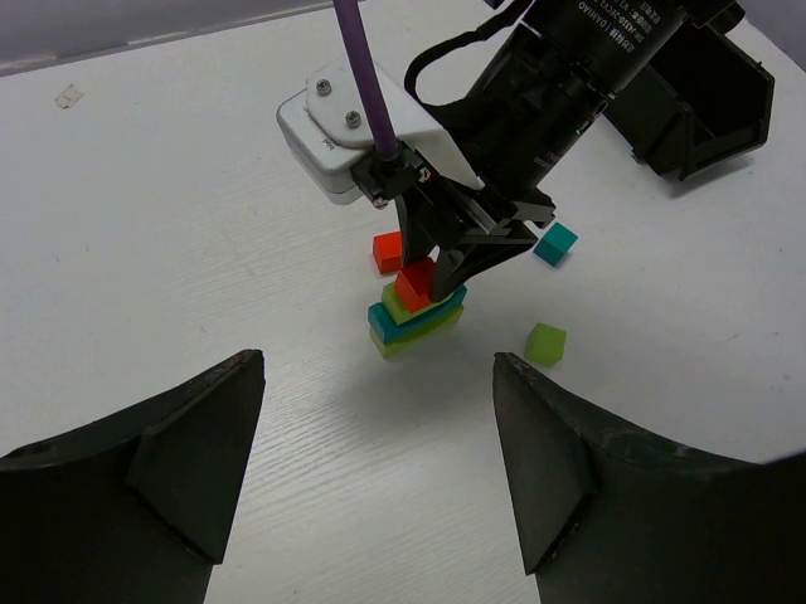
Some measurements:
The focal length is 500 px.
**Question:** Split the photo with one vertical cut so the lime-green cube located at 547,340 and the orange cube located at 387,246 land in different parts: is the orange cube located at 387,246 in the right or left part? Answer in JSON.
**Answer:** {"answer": "left"}

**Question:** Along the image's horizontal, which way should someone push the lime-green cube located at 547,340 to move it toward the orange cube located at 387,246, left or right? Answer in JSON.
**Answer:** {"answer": "left"}

